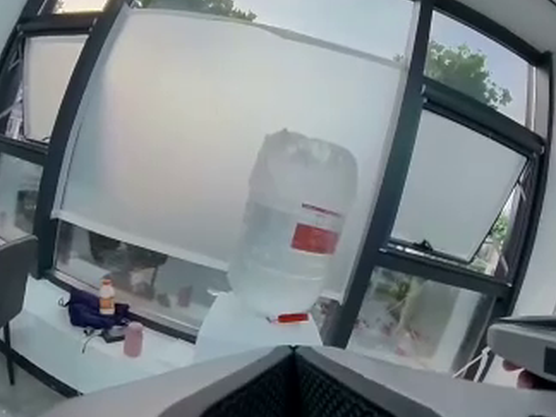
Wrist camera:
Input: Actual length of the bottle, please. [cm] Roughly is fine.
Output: 42 centimeters.
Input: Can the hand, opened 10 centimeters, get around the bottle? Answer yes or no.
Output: No.
